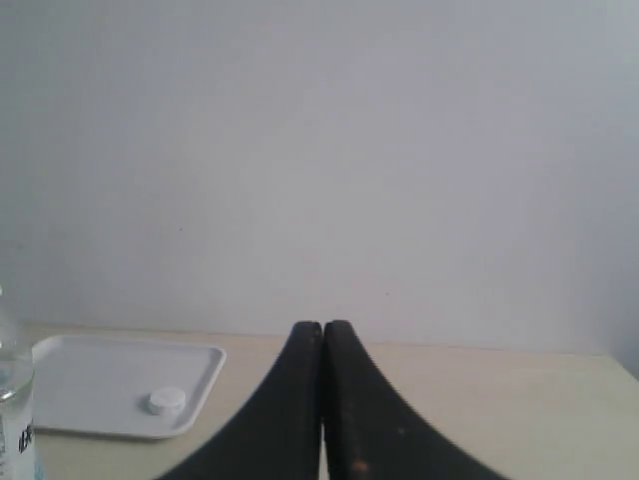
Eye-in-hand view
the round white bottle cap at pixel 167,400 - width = 40mm
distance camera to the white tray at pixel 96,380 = 613mm
